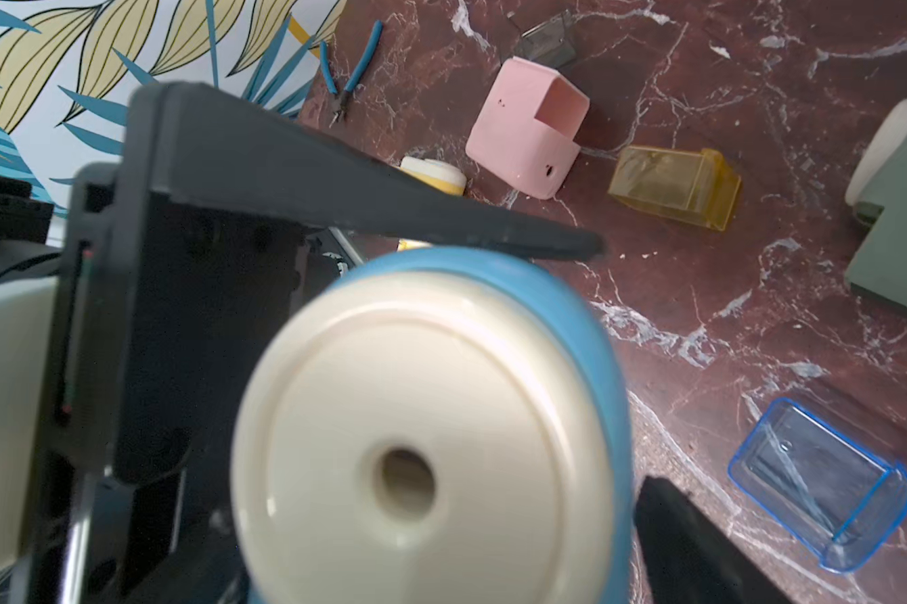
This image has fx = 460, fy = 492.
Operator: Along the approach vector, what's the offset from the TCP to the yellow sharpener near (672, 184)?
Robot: 0.183m
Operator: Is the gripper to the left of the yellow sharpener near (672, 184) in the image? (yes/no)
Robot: yes
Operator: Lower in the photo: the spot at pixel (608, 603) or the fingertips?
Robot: the spot at pixel (608, 603)
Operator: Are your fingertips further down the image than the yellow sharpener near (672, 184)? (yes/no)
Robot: yes
